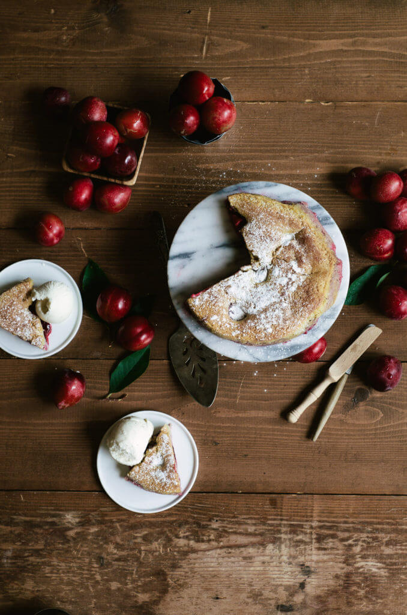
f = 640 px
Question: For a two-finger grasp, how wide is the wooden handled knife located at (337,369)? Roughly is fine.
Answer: 21 mm.

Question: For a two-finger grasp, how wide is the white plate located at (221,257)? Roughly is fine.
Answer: 245 mm.

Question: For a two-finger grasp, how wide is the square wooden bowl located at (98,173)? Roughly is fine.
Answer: 120 mm.

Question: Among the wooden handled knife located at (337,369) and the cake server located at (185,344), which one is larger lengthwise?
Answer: The cake server.

